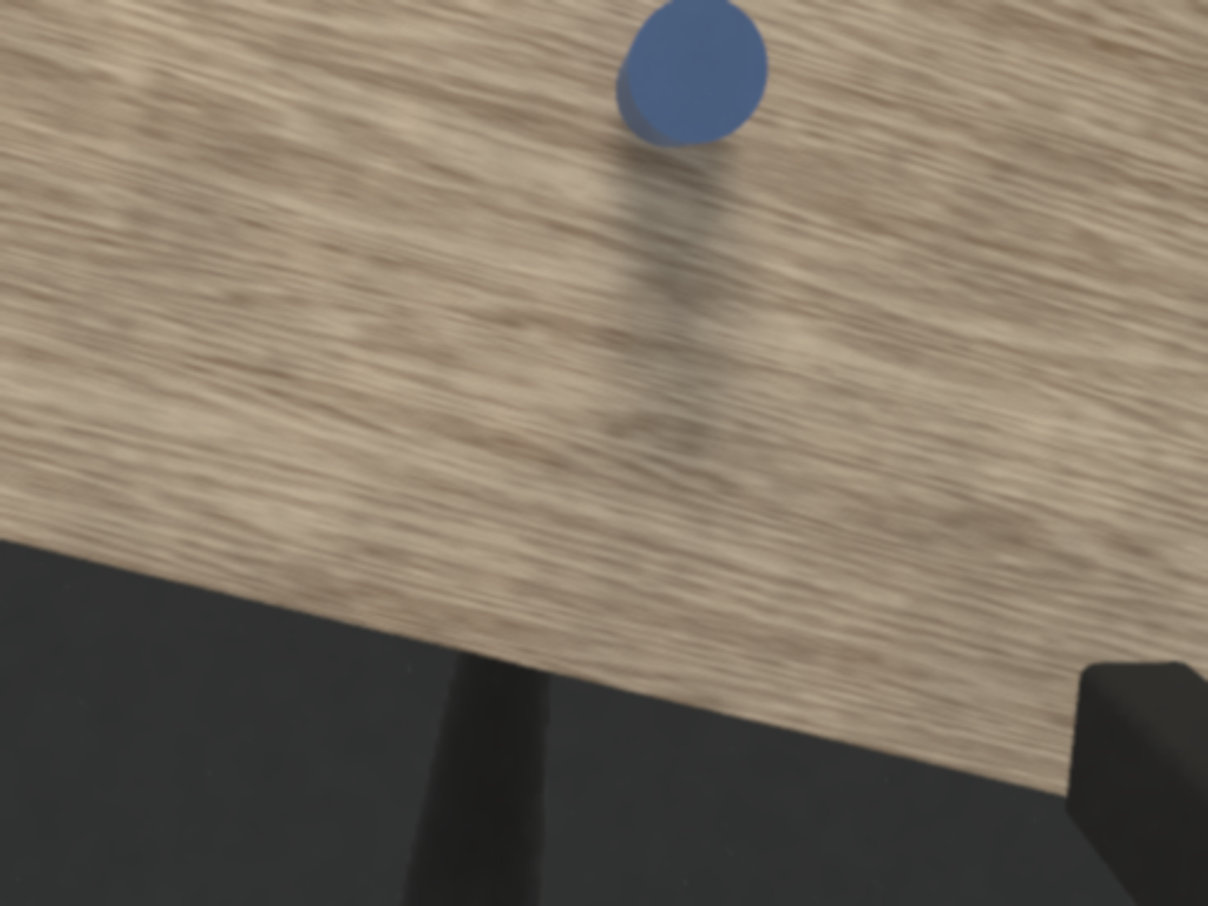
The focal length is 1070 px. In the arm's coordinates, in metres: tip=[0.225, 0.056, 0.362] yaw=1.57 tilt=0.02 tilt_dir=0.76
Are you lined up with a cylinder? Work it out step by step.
Cylinder: at (692, 74)
Going straight down, the gripper lands at: (560, 307)
Offset right in the image ≈ 0.039 m
Offset up in the image ≈ 0.077 m
Image right, in the arm's axes = (cos(yaw), sin(yaw)) = (cos(1.57), sin(1.57)) = (0.001, 1.000)
Image up, in the arm's axes = (-sin(yaw), cos(yaw)) = (-1.000, 0.001)
Move = offset right · image right + offset up · image up = 0.039 · (0.001, 1.000) + 0.077 · (-1.000, 0.001) = (-0.077, 0.039) m
New position = tip + move = (0.225, 0.056) + (-0.077, 0.039) = (0.148, 0.095) m
Length of the move = √((-0.077)² + 0.039²) = 0.086 m
Lined up (within 0.02 m)? 0.086 ≥ 0.02, so no
